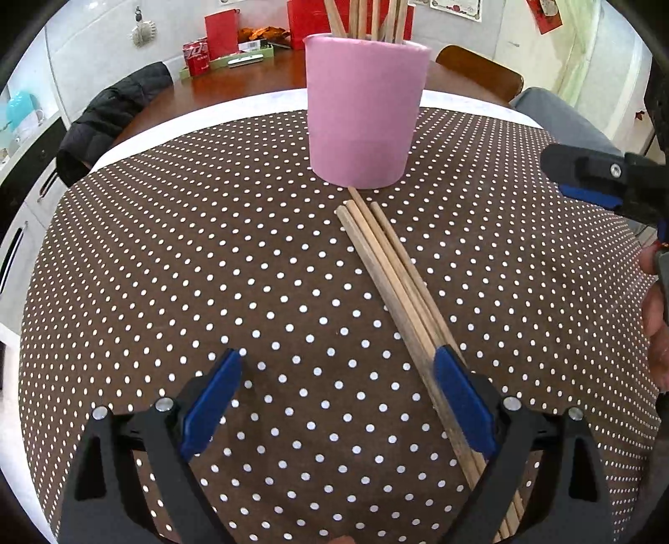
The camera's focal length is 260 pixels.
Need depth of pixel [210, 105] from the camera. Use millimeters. 296 mm, roughly.
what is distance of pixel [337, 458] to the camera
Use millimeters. Its depth is about 97 mm.
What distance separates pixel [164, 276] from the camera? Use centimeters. Roughly 14.0 cm.
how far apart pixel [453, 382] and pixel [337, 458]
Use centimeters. Roughly 6.2 cm in a straight line.
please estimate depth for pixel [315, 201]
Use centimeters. That's 17.6 cm.
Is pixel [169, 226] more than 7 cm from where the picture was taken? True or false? True.
